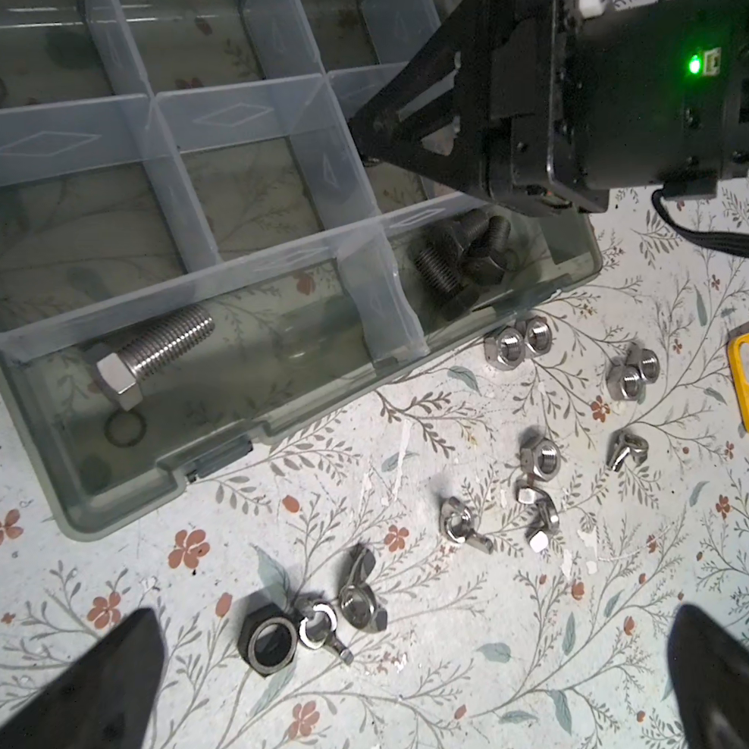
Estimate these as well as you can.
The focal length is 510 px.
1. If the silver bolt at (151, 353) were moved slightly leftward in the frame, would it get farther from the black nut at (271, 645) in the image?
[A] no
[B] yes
B
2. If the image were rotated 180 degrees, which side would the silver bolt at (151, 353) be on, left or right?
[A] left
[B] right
B
